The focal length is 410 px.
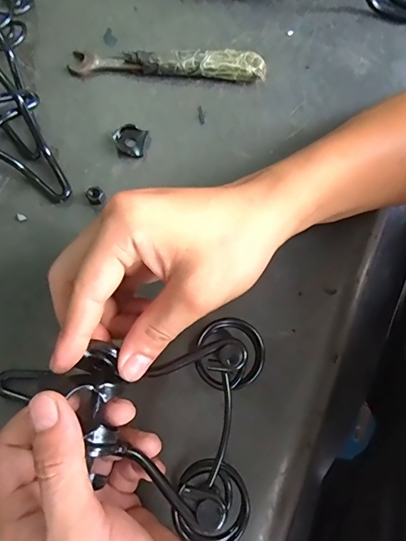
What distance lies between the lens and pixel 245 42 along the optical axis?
1.205 ft

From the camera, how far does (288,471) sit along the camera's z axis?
0.901 feet

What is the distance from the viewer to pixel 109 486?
0.251m

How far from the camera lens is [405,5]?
14.59 inches

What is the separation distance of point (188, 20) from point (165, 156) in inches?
5.62

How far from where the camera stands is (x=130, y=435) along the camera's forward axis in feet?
0.787

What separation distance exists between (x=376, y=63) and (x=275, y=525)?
374mm

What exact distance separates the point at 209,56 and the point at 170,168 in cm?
10.3

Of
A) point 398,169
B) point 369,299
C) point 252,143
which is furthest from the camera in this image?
point 369,299

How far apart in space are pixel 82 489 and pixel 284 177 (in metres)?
0.185

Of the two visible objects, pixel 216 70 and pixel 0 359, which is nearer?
pixel 0 359

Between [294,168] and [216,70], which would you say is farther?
[216,70]

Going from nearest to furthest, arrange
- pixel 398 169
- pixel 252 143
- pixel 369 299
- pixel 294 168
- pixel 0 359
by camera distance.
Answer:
pixel 294 168
pixel 398 169
pixel 0 359
pixel 252 143
pixel 369 299

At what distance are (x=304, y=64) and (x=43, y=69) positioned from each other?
23.1 cm

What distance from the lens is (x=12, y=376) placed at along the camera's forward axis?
0.945ft

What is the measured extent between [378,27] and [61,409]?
0.403 metres

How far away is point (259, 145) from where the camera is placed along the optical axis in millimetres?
342

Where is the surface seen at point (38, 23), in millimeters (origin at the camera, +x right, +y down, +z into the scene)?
(-151, -228, 378)

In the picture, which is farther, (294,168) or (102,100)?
(102,100)

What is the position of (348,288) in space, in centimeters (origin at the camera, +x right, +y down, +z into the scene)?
(11.0, 1.3, 30.8)

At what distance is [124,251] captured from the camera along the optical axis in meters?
0.200

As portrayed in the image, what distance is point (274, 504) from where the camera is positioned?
10.46 inches

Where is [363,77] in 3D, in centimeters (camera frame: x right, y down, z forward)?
(13.8, -16.6, 35.3)
